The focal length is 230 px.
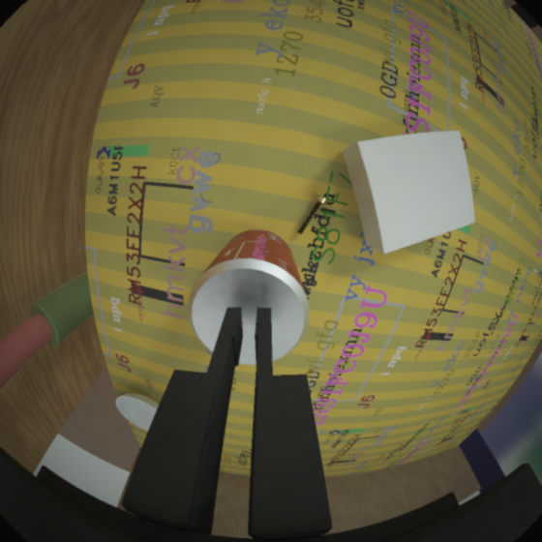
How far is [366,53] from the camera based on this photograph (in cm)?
15.0

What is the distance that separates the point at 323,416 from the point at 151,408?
0.30 metres

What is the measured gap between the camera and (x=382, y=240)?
179 mm

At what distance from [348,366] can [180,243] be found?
26.3cm

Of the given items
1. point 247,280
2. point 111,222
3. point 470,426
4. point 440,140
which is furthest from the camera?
point 470,426

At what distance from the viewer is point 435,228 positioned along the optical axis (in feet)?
0.57

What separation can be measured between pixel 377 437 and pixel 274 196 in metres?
0.52

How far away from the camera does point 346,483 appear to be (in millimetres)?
413

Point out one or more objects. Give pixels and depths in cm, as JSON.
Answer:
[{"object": "bowl", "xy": [137, 408], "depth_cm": 32.0}, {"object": "bolt", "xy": [313, 212], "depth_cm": 20.7}, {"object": "can", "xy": [252, 289], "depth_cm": 12.1}, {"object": "box", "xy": [410, 187], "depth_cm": 16.3}]

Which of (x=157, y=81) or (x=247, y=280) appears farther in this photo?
(x=157, y=81)

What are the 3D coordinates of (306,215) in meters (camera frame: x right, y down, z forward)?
(0.034, -0.054, 0.215)

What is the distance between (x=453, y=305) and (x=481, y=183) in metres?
0.18

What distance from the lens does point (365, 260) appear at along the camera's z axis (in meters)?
0.23

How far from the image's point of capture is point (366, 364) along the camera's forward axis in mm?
279

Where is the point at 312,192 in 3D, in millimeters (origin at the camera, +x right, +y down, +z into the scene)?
(40, -76, 207)

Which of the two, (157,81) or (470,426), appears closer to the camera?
(157,81)

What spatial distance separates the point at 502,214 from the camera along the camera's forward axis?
0.667 ft

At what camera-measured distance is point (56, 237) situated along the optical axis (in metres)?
0.38
